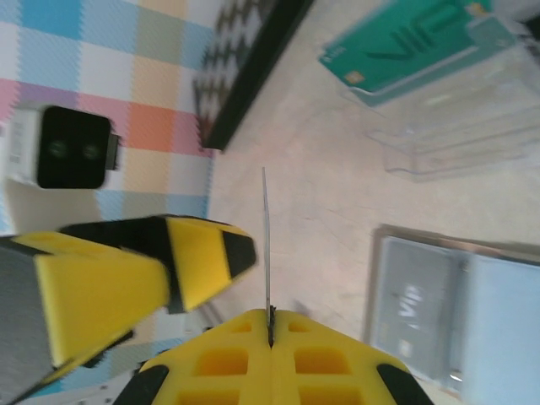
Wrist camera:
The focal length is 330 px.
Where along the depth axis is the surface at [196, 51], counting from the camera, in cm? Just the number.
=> 67.2
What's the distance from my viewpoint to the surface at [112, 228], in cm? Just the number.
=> 19.0
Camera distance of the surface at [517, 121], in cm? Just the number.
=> 19.6
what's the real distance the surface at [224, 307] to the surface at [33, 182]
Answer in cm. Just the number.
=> 46.9
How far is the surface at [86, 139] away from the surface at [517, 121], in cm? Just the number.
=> 24.7
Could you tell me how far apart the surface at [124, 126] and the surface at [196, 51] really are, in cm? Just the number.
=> 21.1
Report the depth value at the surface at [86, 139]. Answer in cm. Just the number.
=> 17.5
